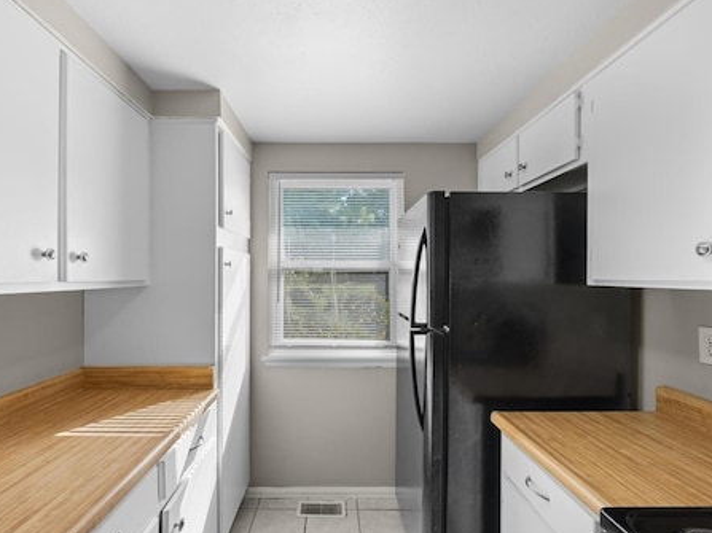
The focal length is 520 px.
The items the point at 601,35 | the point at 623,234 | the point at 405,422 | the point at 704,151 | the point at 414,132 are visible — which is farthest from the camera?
the point at 414,132

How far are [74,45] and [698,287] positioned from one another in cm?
201

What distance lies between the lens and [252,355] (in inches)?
132

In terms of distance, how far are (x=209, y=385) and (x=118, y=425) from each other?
67cm

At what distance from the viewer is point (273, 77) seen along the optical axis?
7.69 ft

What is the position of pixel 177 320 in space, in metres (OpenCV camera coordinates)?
(-0.84, 0.26, 2.41)

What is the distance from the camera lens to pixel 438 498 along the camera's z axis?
2059mm

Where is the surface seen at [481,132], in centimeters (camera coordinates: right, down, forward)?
(77, -82, 326)

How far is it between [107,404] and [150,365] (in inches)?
14.9

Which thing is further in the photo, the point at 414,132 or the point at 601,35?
the point at 414,132

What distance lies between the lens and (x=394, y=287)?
137 inches

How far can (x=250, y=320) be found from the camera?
3375mm

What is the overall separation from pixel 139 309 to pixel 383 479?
193 cm

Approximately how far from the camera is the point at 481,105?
2.77 meters

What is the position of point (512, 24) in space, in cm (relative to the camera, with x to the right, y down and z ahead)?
(55, -86, 191)

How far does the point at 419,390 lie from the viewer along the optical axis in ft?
7.56

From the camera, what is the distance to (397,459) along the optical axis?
307 centimetres

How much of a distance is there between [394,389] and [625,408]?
1.57 m

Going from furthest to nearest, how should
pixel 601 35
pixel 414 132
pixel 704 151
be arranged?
pixel 414 132 > pixel 601 35 > pixel 704 151

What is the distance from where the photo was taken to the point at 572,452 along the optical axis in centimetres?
146

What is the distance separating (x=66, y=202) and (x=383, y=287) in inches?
86.7

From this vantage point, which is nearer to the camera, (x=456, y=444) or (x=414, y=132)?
(x=456, y=444)

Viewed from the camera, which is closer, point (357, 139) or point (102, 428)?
point (102, 428)
